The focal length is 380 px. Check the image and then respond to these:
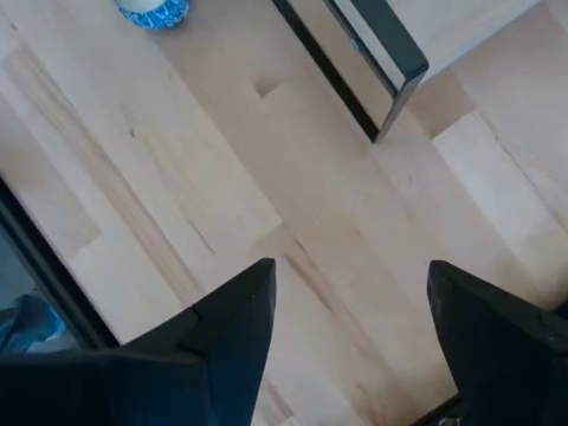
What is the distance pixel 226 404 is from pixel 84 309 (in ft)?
1.150

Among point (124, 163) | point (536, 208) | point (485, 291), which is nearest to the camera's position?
point (485, 291)

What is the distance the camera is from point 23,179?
1.225 feet

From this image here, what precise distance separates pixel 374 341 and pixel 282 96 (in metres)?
0.227

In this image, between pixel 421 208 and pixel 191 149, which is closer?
pixel 421 208

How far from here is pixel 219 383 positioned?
0.211 feet

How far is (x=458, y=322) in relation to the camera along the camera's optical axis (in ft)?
0.274

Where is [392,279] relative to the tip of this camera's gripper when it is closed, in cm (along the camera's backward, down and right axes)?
(-21.6, 3.9, 7.3)

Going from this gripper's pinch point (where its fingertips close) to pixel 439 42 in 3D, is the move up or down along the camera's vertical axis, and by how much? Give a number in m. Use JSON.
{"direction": "up", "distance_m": 0.098}

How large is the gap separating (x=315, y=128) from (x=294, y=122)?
0.063ft

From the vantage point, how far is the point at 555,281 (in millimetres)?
302

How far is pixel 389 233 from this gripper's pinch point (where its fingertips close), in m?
0.226

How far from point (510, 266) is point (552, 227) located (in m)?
0.047

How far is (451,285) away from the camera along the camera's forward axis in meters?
0.086

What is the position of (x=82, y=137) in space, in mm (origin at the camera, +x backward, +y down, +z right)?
(-362, -68, -180)

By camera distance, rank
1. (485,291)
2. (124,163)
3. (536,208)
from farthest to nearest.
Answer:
1. (124,163)
2. (536,208)
3. (485,291)

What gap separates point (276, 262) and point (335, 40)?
0.197m

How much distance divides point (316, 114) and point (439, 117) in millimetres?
104

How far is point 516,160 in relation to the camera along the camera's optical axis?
30.4cm

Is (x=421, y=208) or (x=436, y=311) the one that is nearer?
(x=436, y=311)

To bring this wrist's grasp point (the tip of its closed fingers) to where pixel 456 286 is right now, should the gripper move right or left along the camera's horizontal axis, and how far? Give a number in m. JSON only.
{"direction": "right", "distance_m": 0.018}

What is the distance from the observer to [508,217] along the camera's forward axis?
30.7cm

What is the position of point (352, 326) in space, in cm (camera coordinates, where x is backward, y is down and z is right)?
(-33.1, 9.8, 6.0)

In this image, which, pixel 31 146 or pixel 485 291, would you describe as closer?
pixel 485 291

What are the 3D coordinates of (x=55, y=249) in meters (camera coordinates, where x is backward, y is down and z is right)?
(-0.372, 0.033, -0.208)

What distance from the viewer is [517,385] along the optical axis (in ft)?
0.208

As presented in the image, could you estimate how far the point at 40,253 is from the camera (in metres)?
0.372
